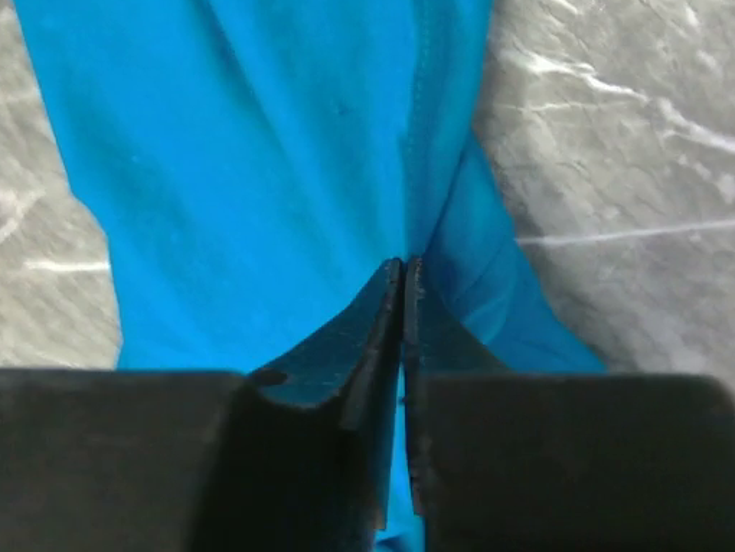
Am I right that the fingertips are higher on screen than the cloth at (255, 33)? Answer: no
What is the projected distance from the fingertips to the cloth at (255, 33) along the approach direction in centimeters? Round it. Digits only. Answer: 6
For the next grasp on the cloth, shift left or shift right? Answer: left
